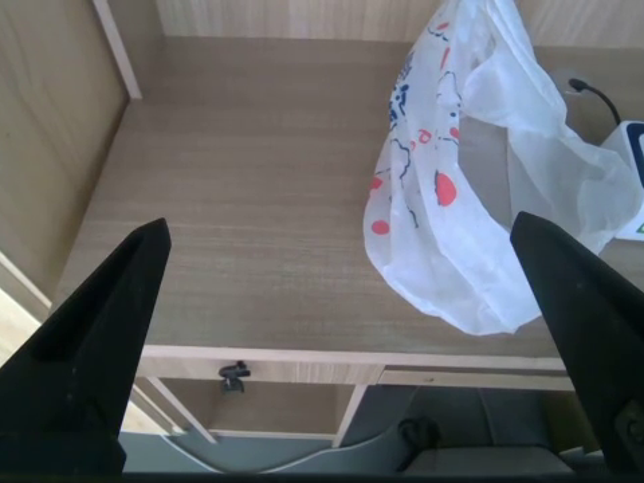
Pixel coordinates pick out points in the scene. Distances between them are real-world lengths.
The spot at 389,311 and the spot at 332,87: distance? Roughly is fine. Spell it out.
three hundred eight millimetres

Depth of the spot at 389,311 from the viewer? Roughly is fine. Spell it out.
three hundred eighty-seven millimetres

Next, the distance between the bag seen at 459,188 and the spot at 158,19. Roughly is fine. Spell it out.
four hundred seventy-six millimetres

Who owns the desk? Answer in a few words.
Can't tell from the photo.

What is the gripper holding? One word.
Nothing

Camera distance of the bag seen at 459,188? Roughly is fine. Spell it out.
three hundred twenty-two millimetres

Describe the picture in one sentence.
A white plastic bag with red and blue markings sits on a wooden desk, seen between two black gripper fingers.

